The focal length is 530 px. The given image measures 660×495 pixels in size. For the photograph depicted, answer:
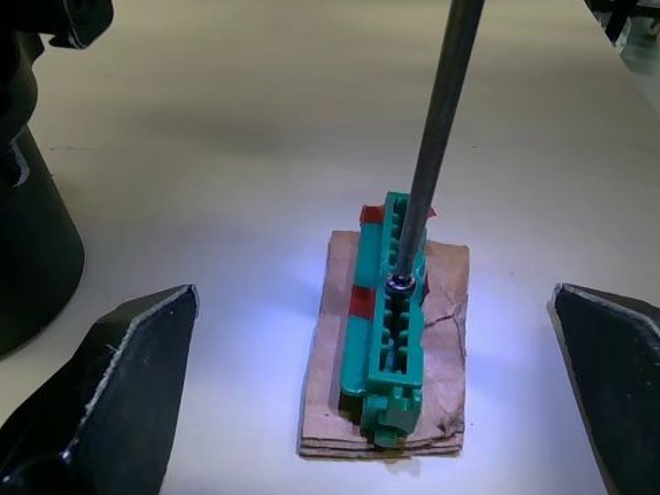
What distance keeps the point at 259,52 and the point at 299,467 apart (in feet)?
0.446

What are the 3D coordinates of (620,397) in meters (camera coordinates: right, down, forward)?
(0.044, 0.023, 0.077)

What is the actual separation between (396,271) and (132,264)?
0.059 meters

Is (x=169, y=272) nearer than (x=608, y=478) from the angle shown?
No

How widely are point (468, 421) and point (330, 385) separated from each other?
0.025 meters

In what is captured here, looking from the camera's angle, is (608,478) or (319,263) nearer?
(608,478)

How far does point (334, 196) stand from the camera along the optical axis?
12.7 centimetres

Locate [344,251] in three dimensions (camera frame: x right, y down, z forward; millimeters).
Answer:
(3, 1, 114)

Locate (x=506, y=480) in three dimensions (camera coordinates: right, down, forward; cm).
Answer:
(2.8, 3.8, 8.2)

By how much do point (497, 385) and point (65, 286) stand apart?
8.7 cm

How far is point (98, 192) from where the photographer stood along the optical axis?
0.421 feet

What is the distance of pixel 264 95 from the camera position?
15.7cm

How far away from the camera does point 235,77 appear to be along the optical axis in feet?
0.537

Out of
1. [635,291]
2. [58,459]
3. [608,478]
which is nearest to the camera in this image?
[58,459]

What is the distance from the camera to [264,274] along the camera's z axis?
111 mm

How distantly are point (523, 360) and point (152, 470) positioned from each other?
6.8 centimetres

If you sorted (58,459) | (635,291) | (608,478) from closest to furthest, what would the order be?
(58,459), (608,478), (635,291)

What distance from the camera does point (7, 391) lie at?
95 mm

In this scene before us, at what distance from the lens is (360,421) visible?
0.087 meters

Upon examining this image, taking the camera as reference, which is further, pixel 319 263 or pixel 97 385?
pixel 319 263

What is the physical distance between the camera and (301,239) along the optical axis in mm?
118

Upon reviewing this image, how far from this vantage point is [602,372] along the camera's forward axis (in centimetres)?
8.2
